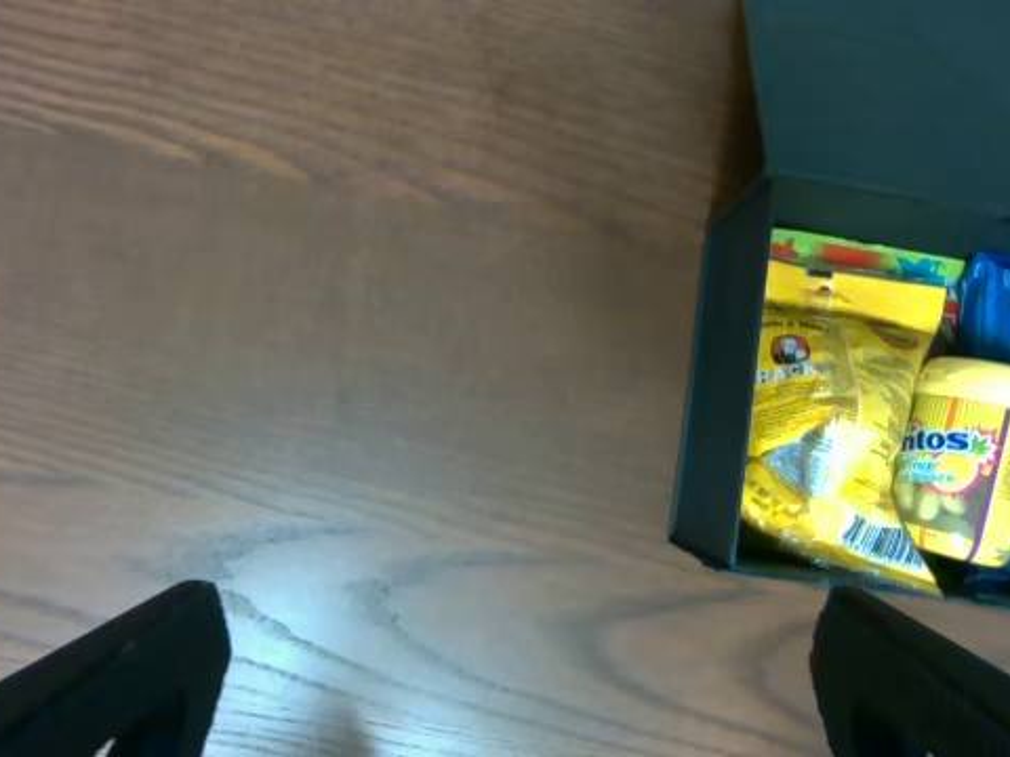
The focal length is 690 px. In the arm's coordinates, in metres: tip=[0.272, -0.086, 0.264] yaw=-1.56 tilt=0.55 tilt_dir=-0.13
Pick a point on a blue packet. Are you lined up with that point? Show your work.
Blue packet: pixel (1002, 287)
Spot straight below the gripper: (467, 488)
Offset right in the picture: about 0.278 m
Offset up in the picture: about 0.109 m
Picture right, in the arm's axes = (cos(yaw), sin(yaw)) = (cos(-1.56), sin(-1.56)) = (0.011, -1.000)
Picture up, in the arm's axes = (-sin(yaw), cos(yaw)) = (1.000, 0.011)
Move = offset right * picture right + offset up * picture up = 0.278 * (0.011, -1.000) + 0.109 * (1.000, 0.011) = (0.112, -0.277) m
New position = tip + move = (0.272, -0.086) + (0.112, -0.277) = (0.384, -0.363) m
Length of the move = sqrt(0.112^2 + (-0.277)^2) = 0.299 m
Lined up (within 0.02 m)? 0.299 >= 0.02, so no
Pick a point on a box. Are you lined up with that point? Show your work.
Box: pixel (945, 148)
Spot straight below the gripper: (467, 488)
Offset right in the picture: about 0.226 m
Offset up in the picture: about 0.169 m
Picture right, in the arm's axes = (cos(yaw), sin(yaw)) = (cos(-1.56), sin(-1.56)) = (0.011, -1.000)
Picture up, in the arm's axes = (-sin(yaw), cos(yaw)) = (1.000, 0.011)
Move = offset right * picture right + offset up * picture up = 0.226 * (0.011, -1.000) + 0.169 * (1.000, 0.011) = (0.171, -0.224) m
New position = tip + move = (0.272, -0.086) + (0.171, -0.224) = (0.443, -0.310) m
Length of the move = sqrt(0.171^2 + (-0.224)^2) = 0.282 m
Lined up (within 0.02 m)? 0.282 >= 0.02, so no
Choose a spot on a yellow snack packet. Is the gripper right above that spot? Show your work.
Yellow snack packet: pixel (849, 324)
Spot straight below the gripper: (467, 488)
Offset right in the picture: about 0.188 m
Offset up in the picture: about 0.085 m
Picture right, in the arm's axes = (cos(yaw), sin(yaw)) = (cos(-1.56), sin(-1.56)) = (0.011, -1.000)
Picture up, in the arm's axes = (-sin(yaw), cos(yaw)) = (1.000, 0.011)
Move = offset right * picture right + offset up * picture up = 0.188 * (0.011, -1.000) + 0.085 * (1.000, 0.011) = (0.087, -0.187) m
New position = tip + move = (0.272, -0.086) + (0.087, -0.187) = (0.359, -0.273) m
Length of the move = sqrt(0.087^2 + (-0.187)^2) = 0.206 m
Lined up (within 0.02 m)? 0.206 >= 0.02, so no
